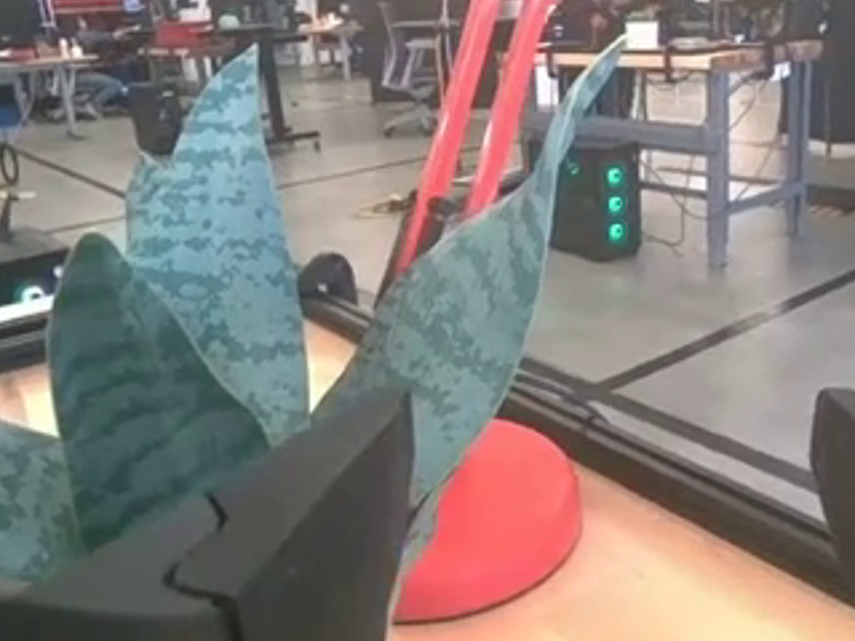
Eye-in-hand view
Query: is it lined up with the plant at 175,335 within 30 mm or not
True or false?
Result: false
Query: What's the remaining forward stroke to the plant at 175,335, in mm?
Result: about 37 mm
